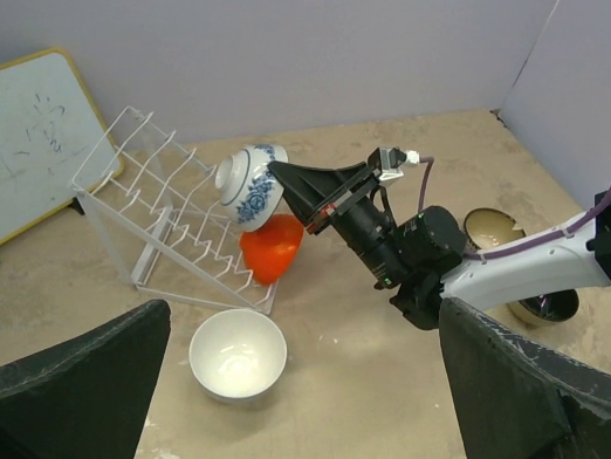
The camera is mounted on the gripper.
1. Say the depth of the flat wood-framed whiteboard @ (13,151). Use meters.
0.667 m
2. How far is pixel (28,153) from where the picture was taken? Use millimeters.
682 mm
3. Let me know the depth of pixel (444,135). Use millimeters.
1025 mm
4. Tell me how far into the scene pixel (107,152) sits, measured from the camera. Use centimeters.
77.4 cm
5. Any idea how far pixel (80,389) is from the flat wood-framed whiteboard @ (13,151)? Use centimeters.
69.3 cm
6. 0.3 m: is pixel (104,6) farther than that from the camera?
yep
